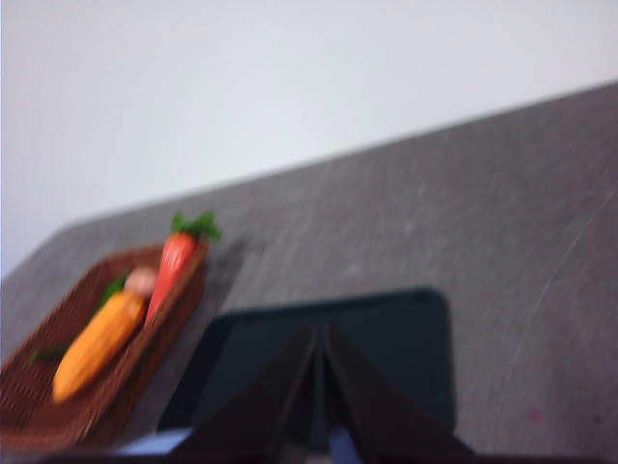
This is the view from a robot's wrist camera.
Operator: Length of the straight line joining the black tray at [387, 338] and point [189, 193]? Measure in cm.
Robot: 63.1 centimetres
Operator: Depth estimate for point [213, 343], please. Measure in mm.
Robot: 480 millimetres
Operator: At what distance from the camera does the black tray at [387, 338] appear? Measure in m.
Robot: 0.398 metres
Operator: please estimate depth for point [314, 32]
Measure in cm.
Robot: 67.8 centimetres
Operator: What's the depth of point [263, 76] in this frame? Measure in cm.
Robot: 74.0 centimetres
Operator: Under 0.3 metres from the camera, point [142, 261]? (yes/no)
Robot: no
